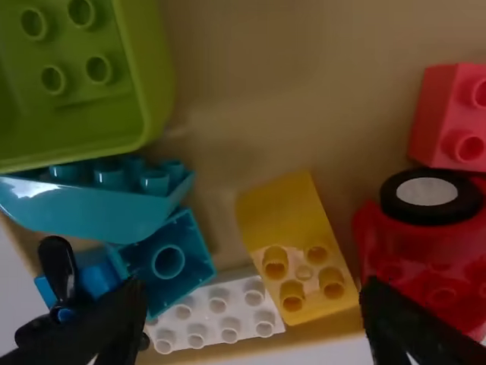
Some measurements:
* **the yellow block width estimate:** 3.0 cm
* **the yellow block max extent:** 5.6 cm
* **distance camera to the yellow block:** 10.8 cm
